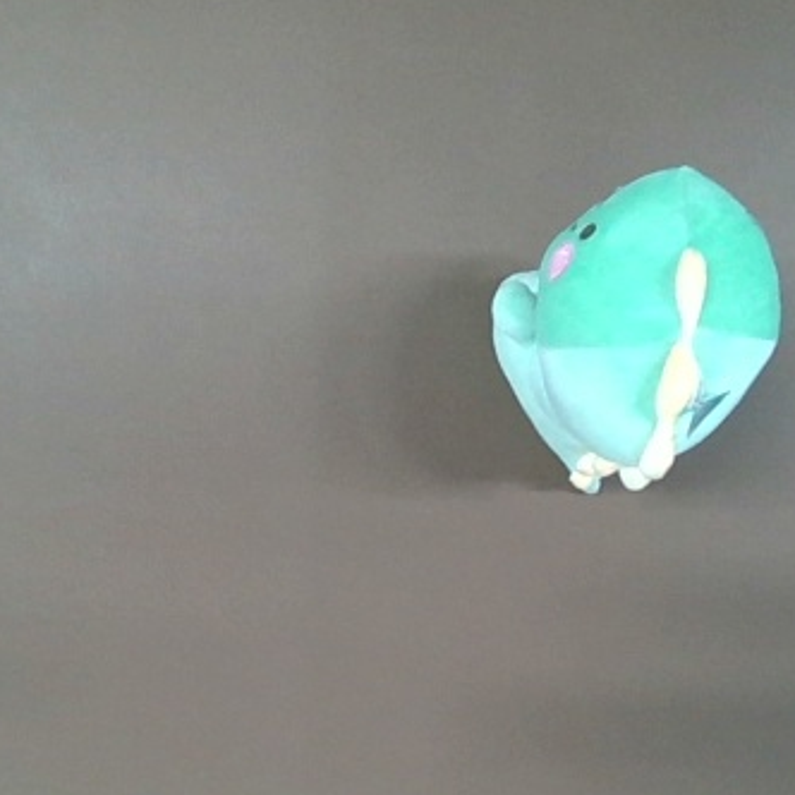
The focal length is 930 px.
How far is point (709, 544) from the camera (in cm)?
57.2
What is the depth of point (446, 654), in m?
0.60
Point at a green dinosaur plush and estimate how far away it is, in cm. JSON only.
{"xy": [640, 326], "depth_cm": 38.2}
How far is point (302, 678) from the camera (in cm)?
61.2
